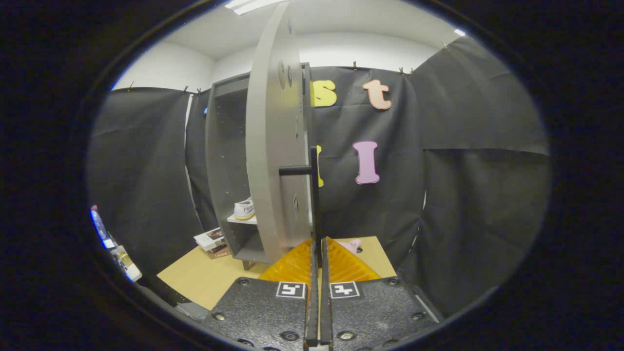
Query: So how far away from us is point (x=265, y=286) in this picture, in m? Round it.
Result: ~0.06 metres.
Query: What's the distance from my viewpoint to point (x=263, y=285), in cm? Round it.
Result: ~6 centimetres.
